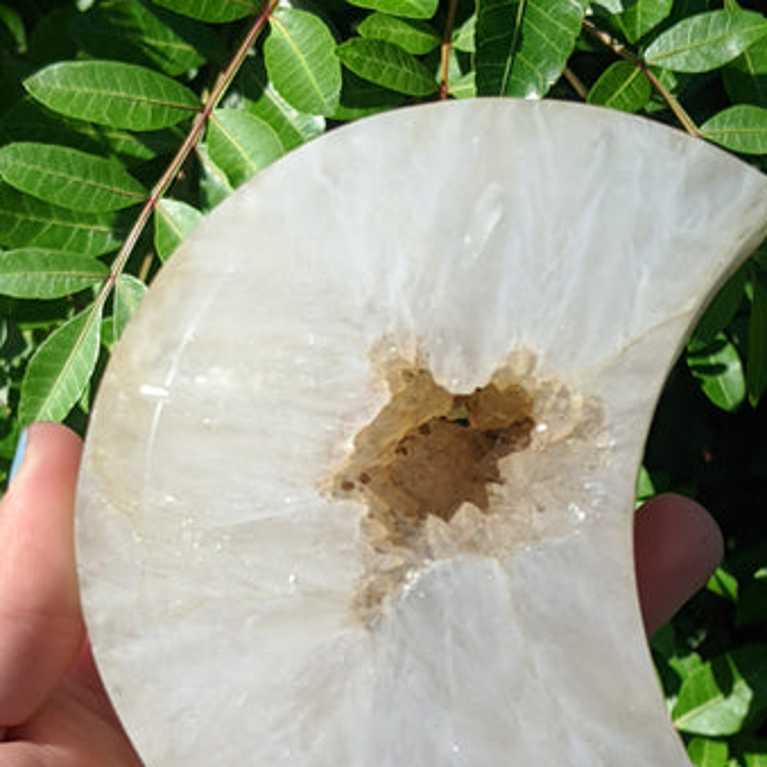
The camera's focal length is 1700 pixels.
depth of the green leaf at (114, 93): 0.319 m.
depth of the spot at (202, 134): 0.332 m.
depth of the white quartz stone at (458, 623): 0.298 m.
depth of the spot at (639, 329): 0.299 m.
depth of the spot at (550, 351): 0.299 m.
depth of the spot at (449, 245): 0.296 m.
